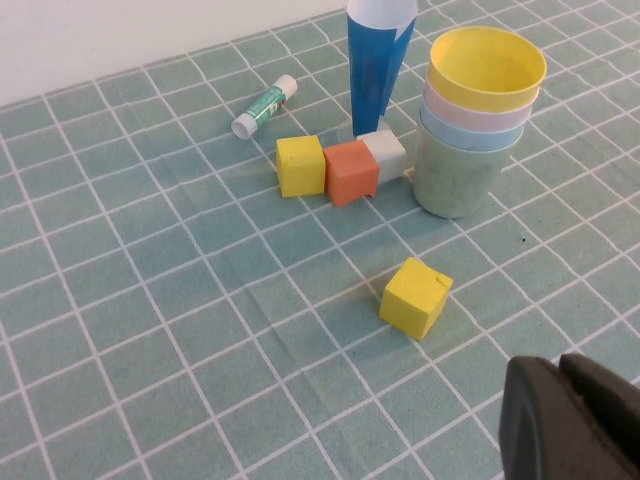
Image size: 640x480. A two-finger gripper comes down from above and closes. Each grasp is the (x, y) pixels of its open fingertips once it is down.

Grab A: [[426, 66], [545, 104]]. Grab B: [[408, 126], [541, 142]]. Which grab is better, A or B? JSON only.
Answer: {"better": "A", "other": "slips"}

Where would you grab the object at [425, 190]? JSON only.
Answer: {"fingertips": [[416, 77], [543, 107]]}

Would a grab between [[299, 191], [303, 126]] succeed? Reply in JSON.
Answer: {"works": false, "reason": "blocked"}

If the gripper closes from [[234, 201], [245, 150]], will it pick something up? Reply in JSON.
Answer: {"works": false, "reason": "misses"}

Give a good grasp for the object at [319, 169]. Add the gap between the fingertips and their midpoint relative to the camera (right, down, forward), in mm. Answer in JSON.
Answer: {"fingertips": [[269, 152], [308, 205]], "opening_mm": 70, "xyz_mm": [-28, -56, 505]}

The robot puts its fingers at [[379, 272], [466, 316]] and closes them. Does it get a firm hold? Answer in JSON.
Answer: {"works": true}

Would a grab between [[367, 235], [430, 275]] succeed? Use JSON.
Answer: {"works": false, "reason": "slips"}

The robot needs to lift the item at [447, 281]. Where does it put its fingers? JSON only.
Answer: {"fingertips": [[378, 286], [449, 328]]}

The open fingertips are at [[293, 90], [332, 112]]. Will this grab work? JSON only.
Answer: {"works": false, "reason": "finger_hits_object"}

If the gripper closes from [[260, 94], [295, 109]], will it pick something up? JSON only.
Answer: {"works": true}

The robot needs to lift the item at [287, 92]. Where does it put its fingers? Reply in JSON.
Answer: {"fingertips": [[248, 101], [288, 122]]}

